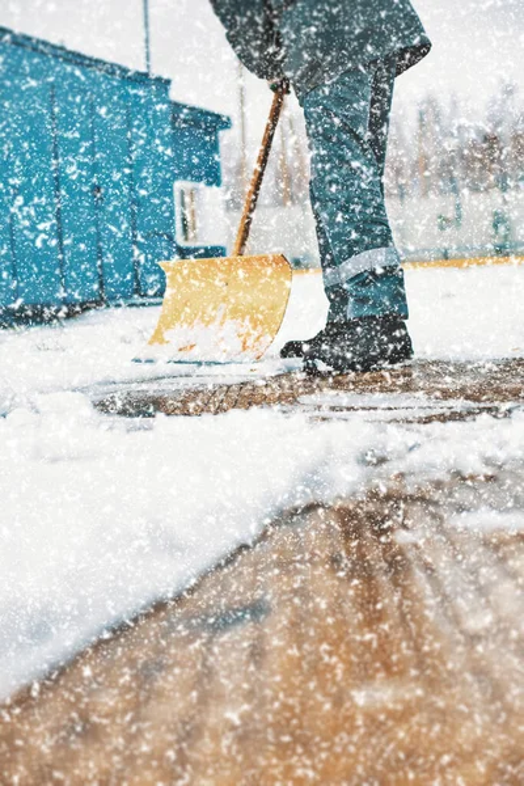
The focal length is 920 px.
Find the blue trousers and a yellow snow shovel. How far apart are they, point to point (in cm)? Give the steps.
Blue trousers: pixel (354, 193), depth ≈ 236.1 cm
Yellow snow shovel: pixel (225, 291), depth ≈ 272.2 cm
Offset in the image plane ≈ 40.4 cm
Depth offset = 272.2 − 236.1 = 36.1 cm
Distance = √(offset in the image plane² + depth offset²) = √(40.4² + 36.1²) = 54.2 cm
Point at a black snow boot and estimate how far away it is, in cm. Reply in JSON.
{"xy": [359, 346], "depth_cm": 233.6}
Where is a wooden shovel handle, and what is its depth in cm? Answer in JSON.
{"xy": [260, 169], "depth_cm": 285.6}
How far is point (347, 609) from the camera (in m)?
1.281
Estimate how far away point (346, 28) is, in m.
2.319
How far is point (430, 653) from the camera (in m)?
1.219
